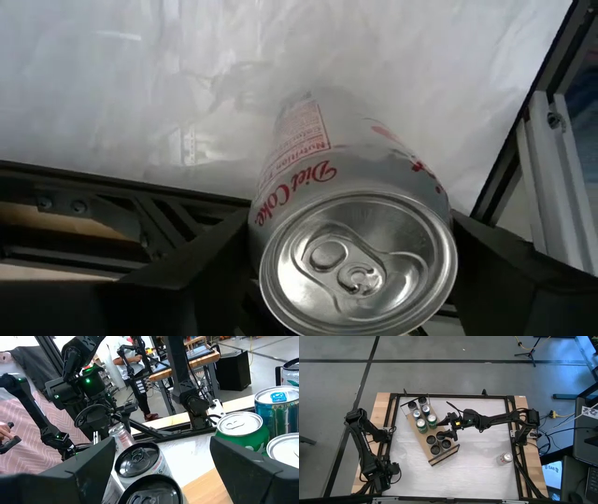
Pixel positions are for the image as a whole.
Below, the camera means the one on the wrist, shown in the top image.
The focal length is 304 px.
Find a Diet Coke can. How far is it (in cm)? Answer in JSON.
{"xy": [350, 234], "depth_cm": 7.5}
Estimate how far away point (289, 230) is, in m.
0.07
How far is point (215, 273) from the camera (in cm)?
6.8
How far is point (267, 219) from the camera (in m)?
0.08
